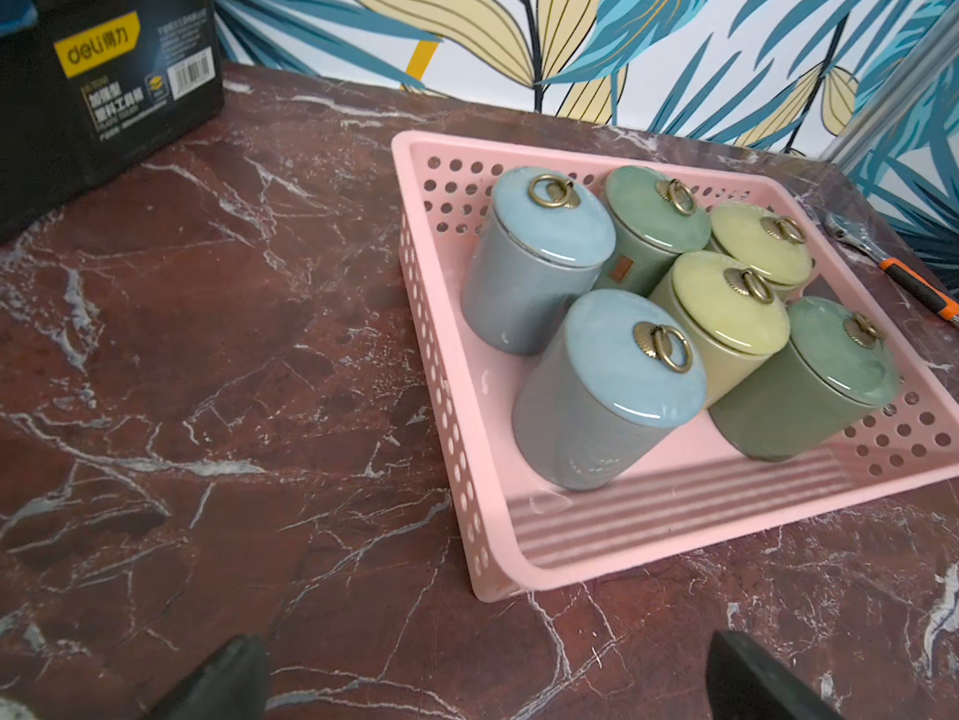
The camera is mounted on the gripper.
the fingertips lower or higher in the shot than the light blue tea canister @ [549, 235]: lower
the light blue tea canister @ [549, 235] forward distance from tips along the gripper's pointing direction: 206 mm
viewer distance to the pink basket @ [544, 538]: 265 mm
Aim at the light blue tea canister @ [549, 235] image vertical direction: up
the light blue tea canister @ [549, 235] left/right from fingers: right: 36 mm
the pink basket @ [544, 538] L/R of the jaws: right
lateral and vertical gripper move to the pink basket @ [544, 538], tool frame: right: 33 mm / down: 103 mm
